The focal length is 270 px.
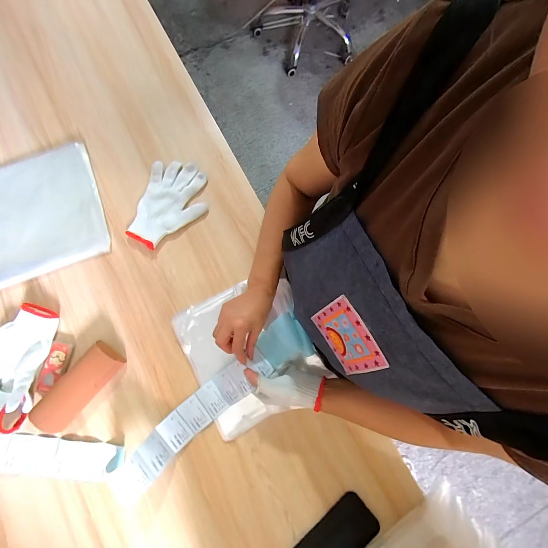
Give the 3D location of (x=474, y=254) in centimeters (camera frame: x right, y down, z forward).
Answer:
(14.2, -1.4, 18.8)

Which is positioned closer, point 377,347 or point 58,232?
point 377,347

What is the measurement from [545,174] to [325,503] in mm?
565

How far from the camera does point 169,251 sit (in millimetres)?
541

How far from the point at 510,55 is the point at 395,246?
128mm

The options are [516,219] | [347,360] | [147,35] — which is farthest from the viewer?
[147,35]

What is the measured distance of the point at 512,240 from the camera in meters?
0.175

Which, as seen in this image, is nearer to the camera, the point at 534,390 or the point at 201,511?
the point at 534,390

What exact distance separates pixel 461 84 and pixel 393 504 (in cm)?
61.5

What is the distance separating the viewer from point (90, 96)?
609 mm

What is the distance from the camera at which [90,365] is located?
0.470m

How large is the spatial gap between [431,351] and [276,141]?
158.6 cm

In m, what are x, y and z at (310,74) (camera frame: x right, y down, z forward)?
(0.222, -1.204, 1.605)

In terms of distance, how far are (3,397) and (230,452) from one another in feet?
1.310

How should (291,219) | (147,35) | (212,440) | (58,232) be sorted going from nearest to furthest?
(291,219) < (212,440) < (58,232) < (147,35)

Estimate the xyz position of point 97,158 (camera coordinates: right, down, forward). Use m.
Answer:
(-0.386, -0.253, 0.580)

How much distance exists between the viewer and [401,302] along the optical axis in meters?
0.221

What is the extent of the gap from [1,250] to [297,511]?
0.744 m

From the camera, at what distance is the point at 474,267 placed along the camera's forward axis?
189 mm

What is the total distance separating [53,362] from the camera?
1.592 feet

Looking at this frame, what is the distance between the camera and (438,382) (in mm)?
222

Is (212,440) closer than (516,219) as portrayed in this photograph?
No

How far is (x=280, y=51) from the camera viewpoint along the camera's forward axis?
5.354 feet
